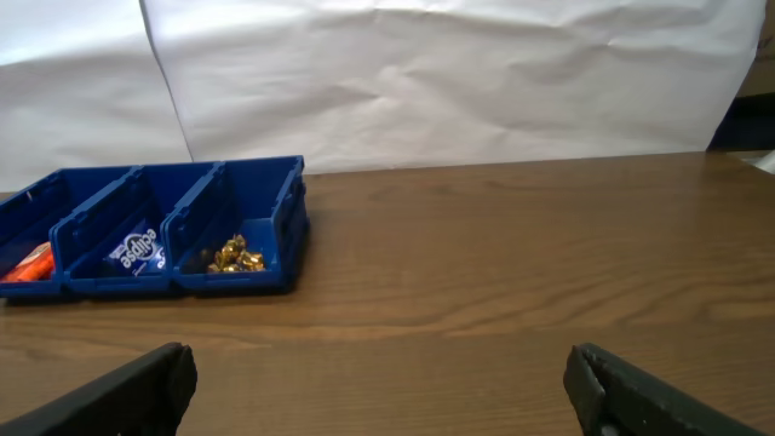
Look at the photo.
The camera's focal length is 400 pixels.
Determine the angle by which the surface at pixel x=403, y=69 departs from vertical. 0°.
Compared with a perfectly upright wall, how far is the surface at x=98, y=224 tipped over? 2°.
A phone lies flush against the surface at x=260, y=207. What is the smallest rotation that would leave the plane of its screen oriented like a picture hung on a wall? 4°.
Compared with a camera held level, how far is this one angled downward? 30°.
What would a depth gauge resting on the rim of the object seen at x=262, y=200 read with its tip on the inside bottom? 3 inches.
